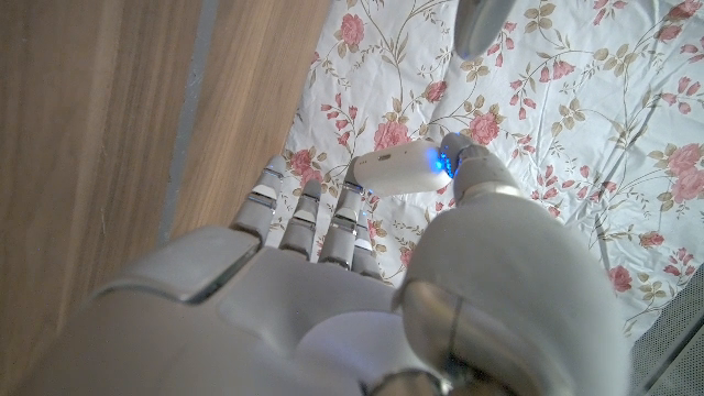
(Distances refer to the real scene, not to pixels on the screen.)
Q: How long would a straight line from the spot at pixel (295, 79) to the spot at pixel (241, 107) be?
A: 147 mm.
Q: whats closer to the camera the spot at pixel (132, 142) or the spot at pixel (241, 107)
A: The spot at pixel (132, 142).
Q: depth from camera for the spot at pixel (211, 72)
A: 264 mm.
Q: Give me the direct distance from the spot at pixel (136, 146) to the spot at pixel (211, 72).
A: 104 mm.
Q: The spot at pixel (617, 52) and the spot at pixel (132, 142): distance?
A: 719 mm.
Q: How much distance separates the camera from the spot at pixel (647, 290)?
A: 505 mm.
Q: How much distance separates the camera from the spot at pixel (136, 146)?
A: 220 mm.
